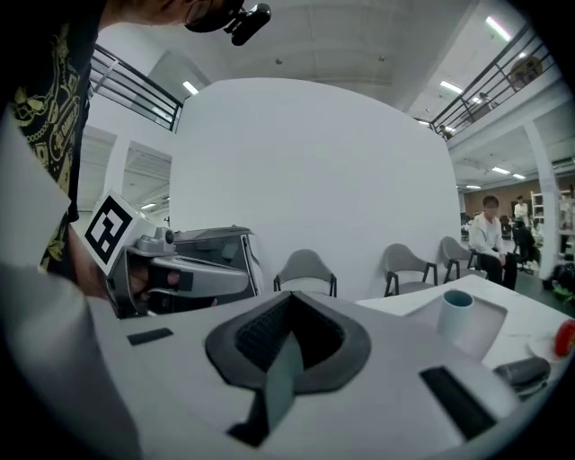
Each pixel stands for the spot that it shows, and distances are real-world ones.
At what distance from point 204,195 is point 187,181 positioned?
16.84 inches

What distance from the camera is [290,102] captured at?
1.267 metres

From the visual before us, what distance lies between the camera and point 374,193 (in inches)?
46.29

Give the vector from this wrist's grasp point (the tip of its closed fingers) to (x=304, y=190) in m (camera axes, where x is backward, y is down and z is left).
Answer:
(-1.189, -0.423, -0.143)

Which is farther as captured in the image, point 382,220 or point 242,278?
point 382,220

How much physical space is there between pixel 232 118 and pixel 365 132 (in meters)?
1.620

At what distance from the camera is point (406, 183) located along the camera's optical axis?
1103 millimetres

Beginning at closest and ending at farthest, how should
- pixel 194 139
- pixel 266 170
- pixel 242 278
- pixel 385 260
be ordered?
1. pixel 242 278
2. pixel 385 260
3. pixel 266 170
4. pixel 194 139

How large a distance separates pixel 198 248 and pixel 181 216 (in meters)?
1.401

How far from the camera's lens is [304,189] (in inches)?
50.99

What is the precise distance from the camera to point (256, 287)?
1005 mm

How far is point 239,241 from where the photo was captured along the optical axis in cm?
89.5

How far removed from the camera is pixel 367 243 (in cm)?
120.8

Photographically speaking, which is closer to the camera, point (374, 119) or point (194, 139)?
point (374, 119)

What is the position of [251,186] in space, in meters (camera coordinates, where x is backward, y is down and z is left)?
(-1.384, -0.442, 0.418)

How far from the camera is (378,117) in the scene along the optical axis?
111.0cm

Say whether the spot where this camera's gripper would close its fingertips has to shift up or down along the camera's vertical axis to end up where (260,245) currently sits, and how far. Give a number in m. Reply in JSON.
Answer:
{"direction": "down", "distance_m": 0.136}

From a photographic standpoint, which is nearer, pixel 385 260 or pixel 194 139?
pixel 385 260

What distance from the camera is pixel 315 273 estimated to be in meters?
1.224

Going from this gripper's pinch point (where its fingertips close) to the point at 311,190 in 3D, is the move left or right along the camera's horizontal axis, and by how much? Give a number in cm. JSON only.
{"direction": "right", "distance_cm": 21.2}

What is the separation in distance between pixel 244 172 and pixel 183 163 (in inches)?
43.58

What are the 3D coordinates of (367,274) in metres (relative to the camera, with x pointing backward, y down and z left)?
(-1.216, 0.470, -0.771)

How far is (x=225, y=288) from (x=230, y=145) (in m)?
1.777

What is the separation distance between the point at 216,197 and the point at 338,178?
1.355m

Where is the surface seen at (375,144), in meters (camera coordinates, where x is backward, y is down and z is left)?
(-1.142, -0.872, -0.894)

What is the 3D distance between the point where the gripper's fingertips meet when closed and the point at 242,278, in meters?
0.064

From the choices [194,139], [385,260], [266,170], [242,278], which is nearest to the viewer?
[242,278]
